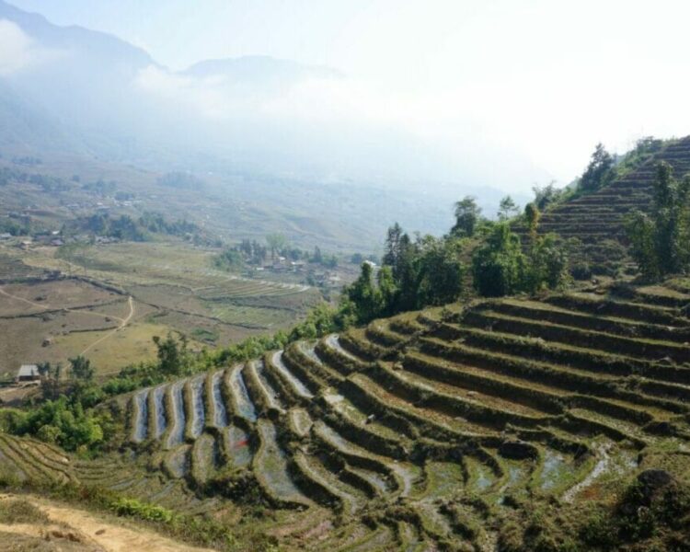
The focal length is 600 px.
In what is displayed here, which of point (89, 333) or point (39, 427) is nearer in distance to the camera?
point (39, 427)

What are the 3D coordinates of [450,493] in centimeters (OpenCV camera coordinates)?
(346, 715, 1988)

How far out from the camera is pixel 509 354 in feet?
94.2

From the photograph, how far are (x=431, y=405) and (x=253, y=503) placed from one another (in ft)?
28.3

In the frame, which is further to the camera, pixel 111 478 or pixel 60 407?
pixel 60 407

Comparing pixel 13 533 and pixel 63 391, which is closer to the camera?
pixel 13 533

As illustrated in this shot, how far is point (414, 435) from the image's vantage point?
24.3 metres

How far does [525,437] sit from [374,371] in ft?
33.9

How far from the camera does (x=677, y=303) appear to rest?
94.0 feet

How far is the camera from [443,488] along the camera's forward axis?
20.5m

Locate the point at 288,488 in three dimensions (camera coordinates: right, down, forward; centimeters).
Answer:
(-219, 824, 2341)

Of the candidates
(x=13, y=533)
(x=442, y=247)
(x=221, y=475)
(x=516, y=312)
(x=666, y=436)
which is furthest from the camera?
(x=442, y=247)

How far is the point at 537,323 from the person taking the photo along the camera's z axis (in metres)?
30.1

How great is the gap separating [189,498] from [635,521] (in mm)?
17028

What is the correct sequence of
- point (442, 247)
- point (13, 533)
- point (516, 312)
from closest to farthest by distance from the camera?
point (13, 533), point (516, 312), point (442, 247)

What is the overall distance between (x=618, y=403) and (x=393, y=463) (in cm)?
889

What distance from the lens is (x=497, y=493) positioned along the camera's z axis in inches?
741

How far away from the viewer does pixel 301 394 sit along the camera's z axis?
31938mm

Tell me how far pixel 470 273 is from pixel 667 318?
21569 mm

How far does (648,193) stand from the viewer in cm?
5725

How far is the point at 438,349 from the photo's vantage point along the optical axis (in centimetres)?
3100

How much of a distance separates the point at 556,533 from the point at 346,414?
13.7m

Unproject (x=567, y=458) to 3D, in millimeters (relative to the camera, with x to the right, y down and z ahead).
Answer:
(7588, 6237, 20656)
